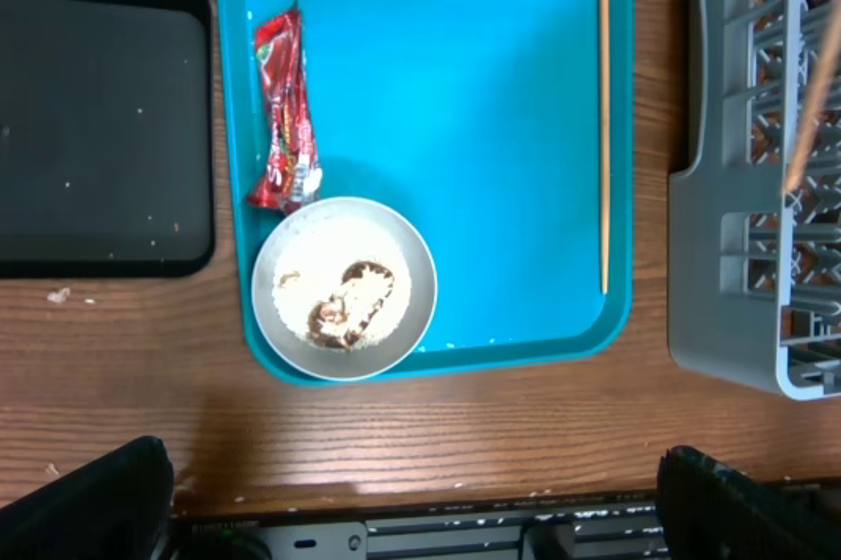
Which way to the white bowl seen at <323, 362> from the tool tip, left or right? left
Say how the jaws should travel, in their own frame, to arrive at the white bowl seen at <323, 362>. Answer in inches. left 2.5 inches, then down 5.0 inches, then forward 8.5 inches
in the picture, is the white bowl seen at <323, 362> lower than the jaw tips no
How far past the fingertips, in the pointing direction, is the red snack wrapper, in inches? 9.9 inches
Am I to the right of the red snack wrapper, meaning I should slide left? yes
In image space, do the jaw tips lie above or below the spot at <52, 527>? above
